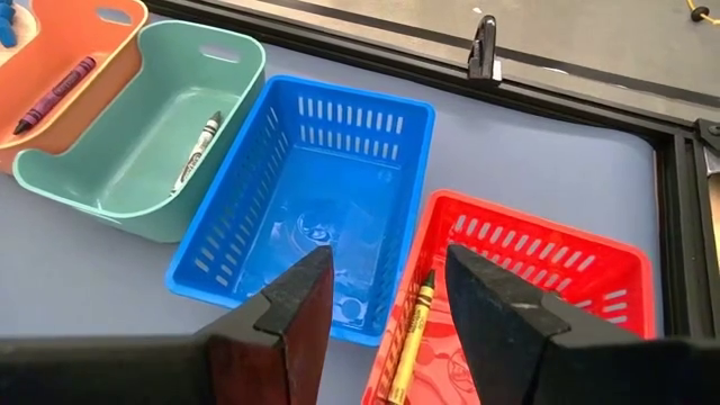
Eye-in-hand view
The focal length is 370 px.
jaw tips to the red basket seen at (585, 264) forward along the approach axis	0.080 m.
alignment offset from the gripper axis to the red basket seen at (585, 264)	Right by 0.114 m, then down by 0.047 m.
